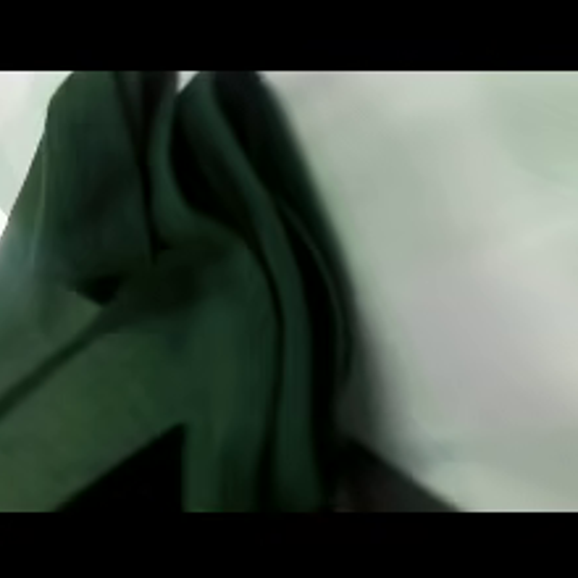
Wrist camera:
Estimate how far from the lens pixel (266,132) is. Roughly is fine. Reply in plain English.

The depth is 155 mm.

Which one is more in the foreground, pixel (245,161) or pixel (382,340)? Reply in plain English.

Should be pixel (382,340).

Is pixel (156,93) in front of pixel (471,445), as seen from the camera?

No

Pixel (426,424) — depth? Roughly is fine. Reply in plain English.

The depth is 134 mm.

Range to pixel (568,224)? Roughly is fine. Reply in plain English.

Approximately 107 mm.

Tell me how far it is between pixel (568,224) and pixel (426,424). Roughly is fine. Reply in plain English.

I'd say 52 mm.

